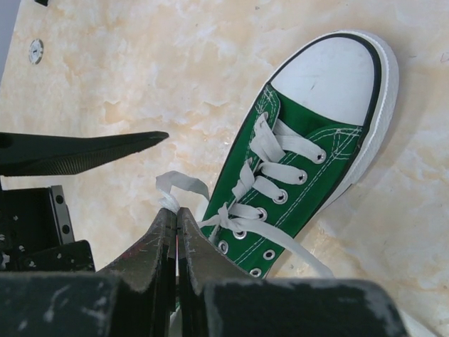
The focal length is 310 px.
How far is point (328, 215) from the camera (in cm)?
23.0
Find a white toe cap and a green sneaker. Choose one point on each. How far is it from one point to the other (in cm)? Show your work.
White toe cap: pixel (325, 79), depth ≈ 19.2 cm
Green sneaker: pixel (309, 140), depth ≈ 18.9 cm
Offset across the image ≈ 4.0 cm
Depth offset = 19.2 − 18.9 = 0.3 cm
Total distance = √(offset across the image² + depth offset²) = √(4.0² + 0.3²) = 4.0 cm
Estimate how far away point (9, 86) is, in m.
0.548
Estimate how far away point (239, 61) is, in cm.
27.6
